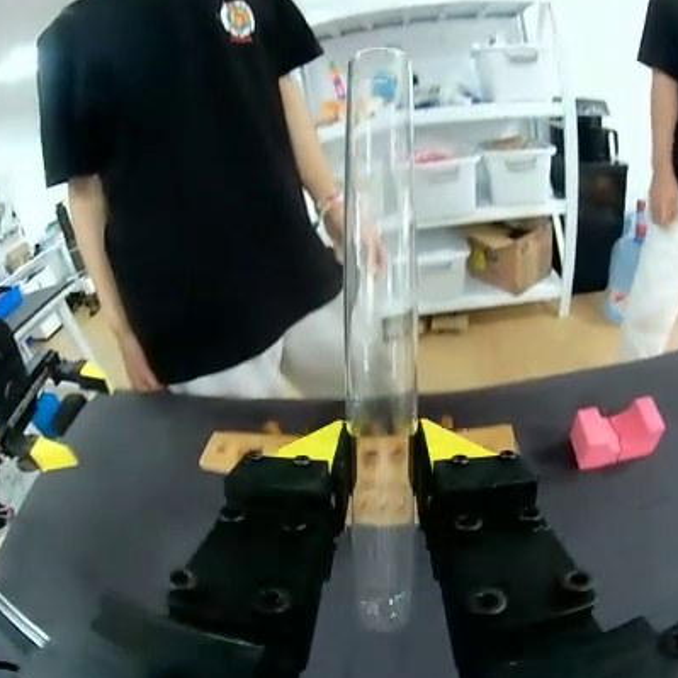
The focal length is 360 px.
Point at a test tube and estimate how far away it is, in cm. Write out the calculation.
Location: (378, 325)
Edges: (345, 339), (417, 339)
Span in the image = 417 - 345 = 72 px
Physical span ≈ 2.0 cm
Depth = focal length × physical span / span in the image = 360 × 2.0 / 72 = 10.0 cm
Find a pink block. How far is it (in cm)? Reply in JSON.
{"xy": [619, 430], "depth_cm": 26.9}
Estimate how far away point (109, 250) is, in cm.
37.5
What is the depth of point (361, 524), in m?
0.089
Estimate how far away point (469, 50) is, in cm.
145.6
